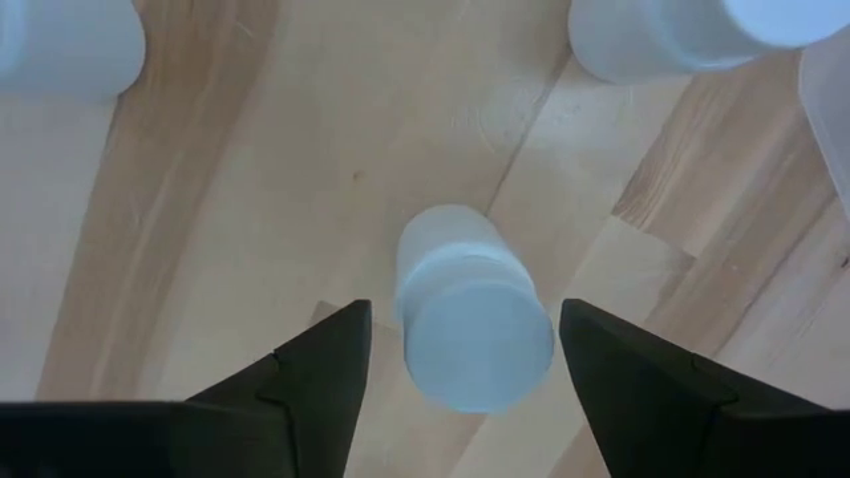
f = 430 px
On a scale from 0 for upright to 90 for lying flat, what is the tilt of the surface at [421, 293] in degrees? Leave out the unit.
6
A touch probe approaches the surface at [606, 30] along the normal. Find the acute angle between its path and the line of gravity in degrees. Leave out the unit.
88
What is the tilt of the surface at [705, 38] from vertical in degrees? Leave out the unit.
5
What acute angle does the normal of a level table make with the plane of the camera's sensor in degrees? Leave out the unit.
73
